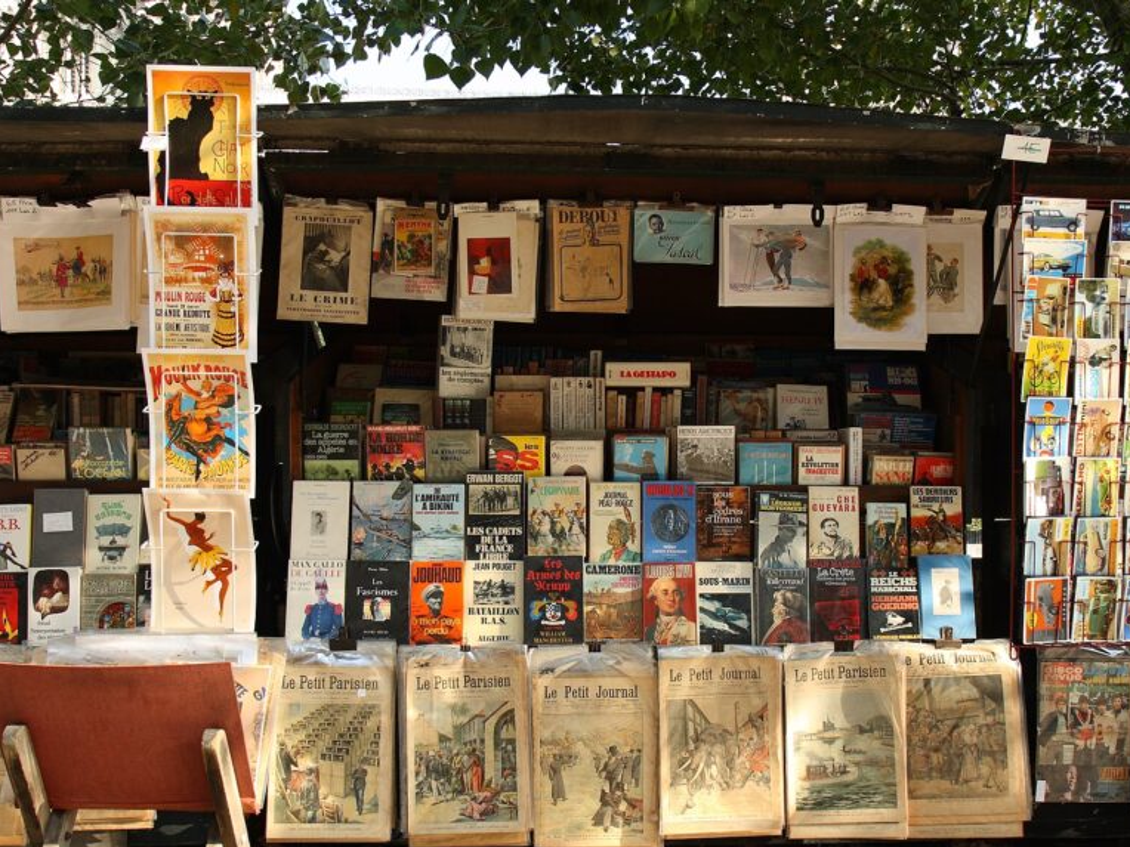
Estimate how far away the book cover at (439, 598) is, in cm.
443.8
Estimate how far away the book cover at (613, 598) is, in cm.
447.3
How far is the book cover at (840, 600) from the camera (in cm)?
452.0
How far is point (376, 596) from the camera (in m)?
4.426
